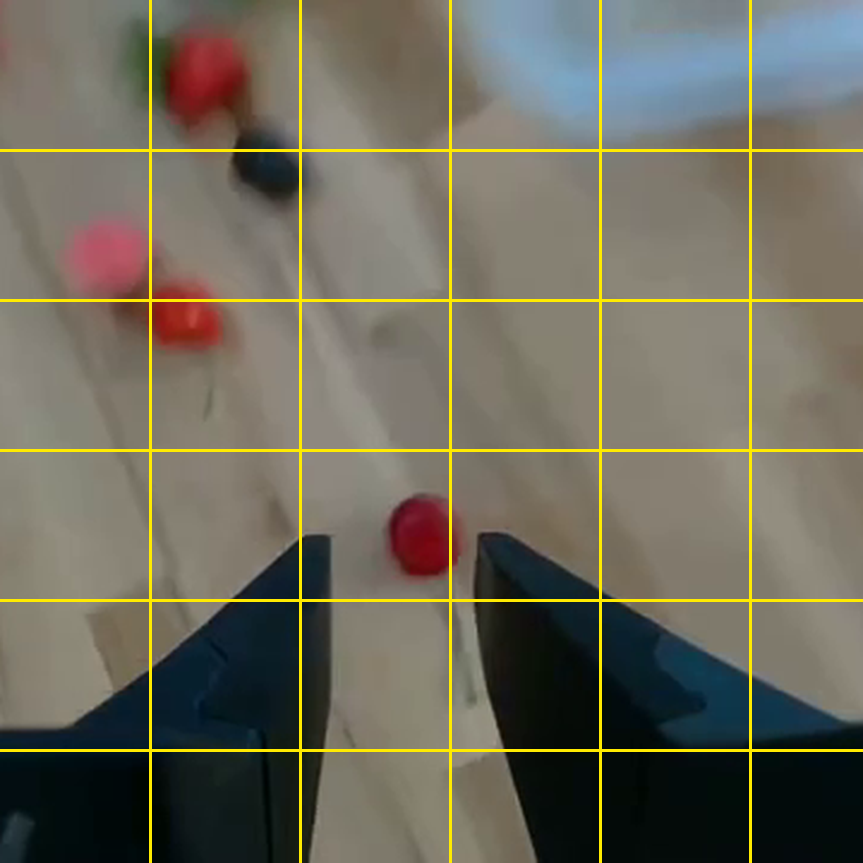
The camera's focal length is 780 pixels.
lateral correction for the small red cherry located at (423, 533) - Right
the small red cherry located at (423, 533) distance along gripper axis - 12.6cm
